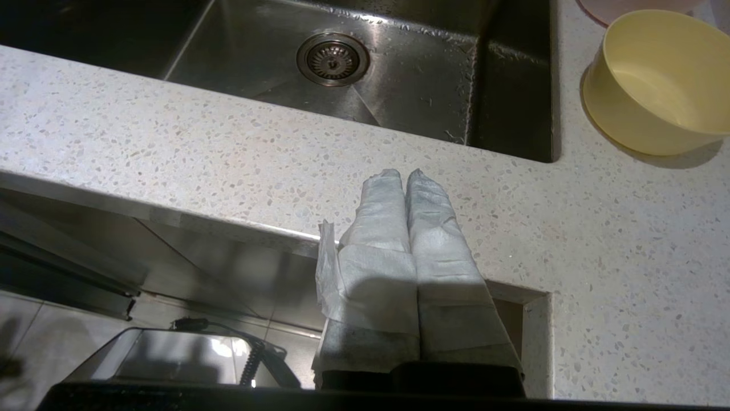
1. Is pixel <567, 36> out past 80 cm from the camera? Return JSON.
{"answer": false}
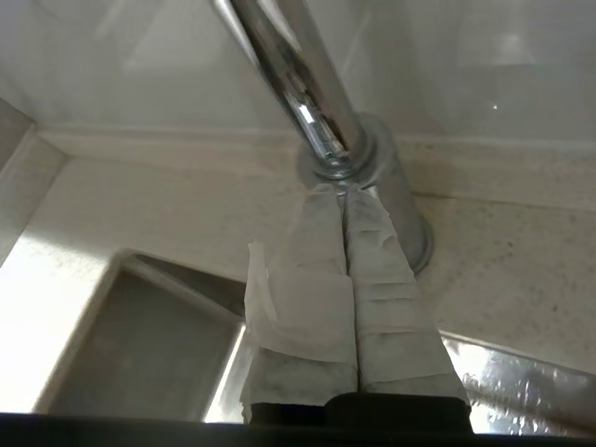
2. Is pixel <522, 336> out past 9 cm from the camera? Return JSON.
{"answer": true}
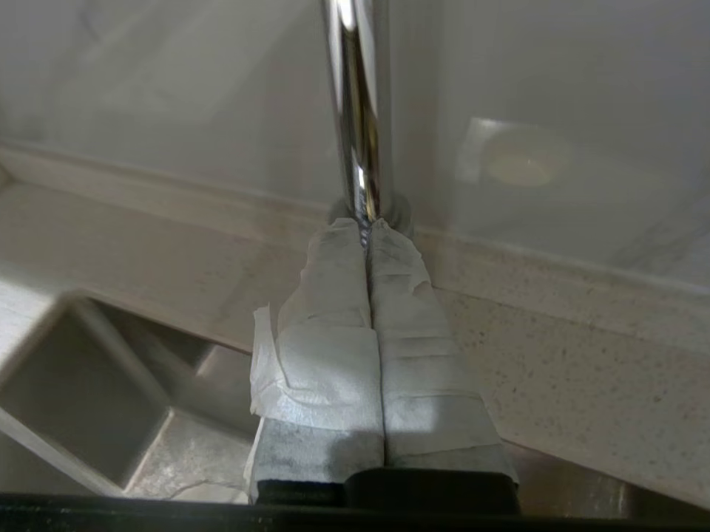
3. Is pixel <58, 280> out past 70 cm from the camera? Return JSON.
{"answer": false}
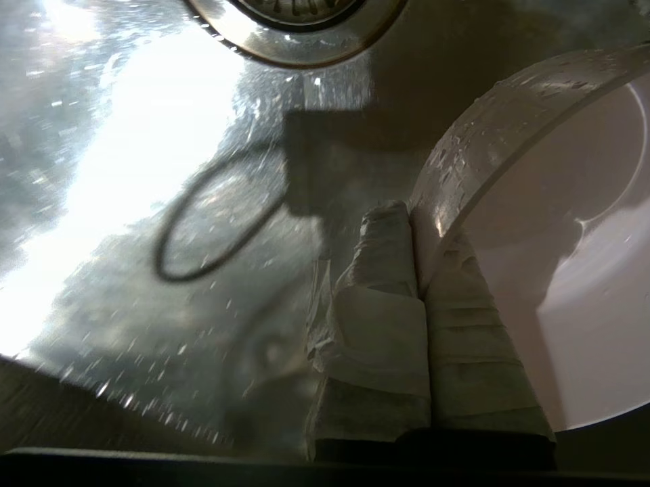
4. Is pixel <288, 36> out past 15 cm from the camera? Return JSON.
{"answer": true}
